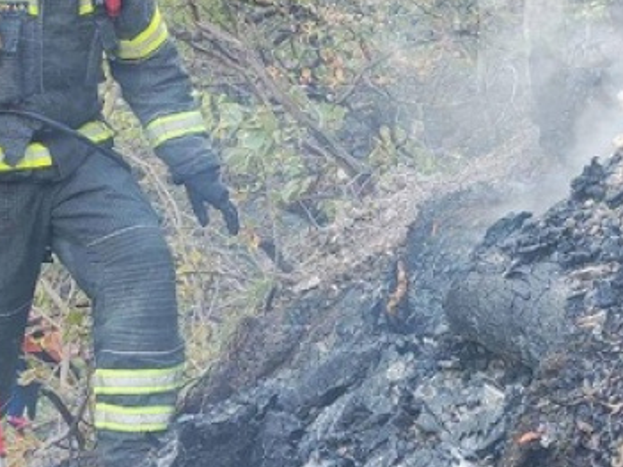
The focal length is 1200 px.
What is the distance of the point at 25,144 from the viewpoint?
4.31 m

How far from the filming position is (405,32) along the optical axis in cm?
809

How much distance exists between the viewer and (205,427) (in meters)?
4.07

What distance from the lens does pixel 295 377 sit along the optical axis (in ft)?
15.8

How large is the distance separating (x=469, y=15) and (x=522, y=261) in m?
4.23

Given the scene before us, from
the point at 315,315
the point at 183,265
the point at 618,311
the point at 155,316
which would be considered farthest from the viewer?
the point at 183,265

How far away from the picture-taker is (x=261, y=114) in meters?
7.72

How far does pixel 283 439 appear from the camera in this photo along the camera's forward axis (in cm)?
417

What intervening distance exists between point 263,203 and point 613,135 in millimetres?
2712

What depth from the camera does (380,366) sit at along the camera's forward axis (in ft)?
14.3

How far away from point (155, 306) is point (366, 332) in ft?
3.26

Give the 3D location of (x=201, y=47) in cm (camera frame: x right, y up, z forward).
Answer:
(-70, 118, 757)

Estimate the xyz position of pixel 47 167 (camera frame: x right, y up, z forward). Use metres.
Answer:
(-0.96, 0.24, 4.37)

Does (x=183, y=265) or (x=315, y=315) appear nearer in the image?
(x=315, y=315)

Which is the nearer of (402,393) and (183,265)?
(402,393)

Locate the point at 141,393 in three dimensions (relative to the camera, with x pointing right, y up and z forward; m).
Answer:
(-0.59, -0.56, 4.22)

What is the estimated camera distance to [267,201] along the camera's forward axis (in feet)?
24.8

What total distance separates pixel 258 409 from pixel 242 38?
13.1 ft

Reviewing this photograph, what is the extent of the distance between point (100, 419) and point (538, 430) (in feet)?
5.55

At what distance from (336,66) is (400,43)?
0.47 metres

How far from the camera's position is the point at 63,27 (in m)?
4.41

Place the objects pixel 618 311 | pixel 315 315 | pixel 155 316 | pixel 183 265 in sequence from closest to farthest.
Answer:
pixel 618 311 → pixel 155 316 → pixel 315 315 → pixel 183 265
